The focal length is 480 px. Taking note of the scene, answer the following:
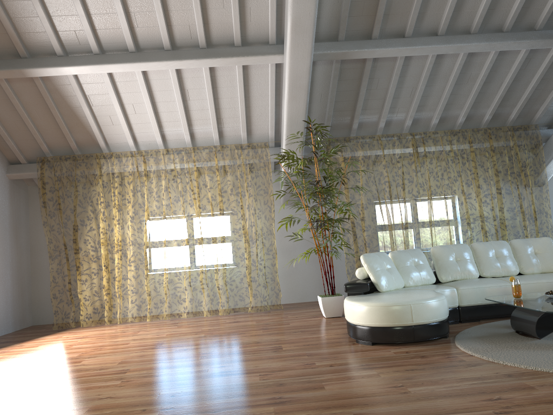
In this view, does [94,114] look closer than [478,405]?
No

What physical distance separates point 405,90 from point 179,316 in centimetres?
1014

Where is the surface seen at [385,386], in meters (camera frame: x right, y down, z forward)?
(0.67, 1.10, 2.95)

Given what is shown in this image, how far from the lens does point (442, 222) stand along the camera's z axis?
1218 centimetres

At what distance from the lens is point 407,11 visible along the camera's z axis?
5776 mm

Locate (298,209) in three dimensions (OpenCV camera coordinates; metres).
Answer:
(0.31, 0.03, 6.77)

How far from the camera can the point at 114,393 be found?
10.8 ft

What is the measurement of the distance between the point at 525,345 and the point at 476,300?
4.10 feet

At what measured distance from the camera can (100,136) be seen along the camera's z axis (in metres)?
7.03

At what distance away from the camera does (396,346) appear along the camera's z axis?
4048 millimetres

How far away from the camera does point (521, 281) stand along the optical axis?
4.99m

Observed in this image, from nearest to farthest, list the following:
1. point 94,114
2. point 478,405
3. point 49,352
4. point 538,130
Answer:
point 478,405, point 49,352, point 94,114, point 538,130

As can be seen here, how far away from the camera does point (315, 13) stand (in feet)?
16.4

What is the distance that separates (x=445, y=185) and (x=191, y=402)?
35.6 feet

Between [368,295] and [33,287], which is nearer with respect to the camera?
[368,295]

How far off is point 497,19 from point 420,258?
10.5 ft

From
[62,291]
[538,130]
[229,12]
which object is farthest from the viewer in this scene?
[62,291]

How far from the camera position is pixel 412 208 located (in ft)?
41.4

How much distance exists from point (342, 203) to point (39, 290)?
17.3ft

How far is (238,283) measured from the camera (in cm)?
1406

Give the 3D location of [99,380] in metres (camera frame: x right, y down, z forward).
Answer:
(-1.36, 1.33, 3.68)

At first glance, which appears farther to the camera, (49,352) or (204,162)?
(204,162)

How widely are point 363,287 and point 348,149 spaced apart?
882 cm
